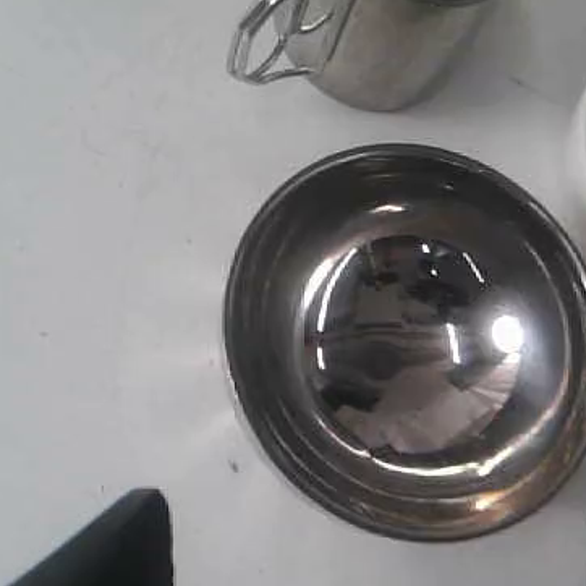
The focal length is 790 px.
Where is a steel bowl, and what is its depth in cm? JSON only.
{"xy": [416, 327], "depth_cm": 27.5}
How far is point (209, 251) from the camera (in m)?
0.29
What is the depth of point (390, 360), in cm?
27.0
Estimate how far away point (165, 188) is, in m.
0.29
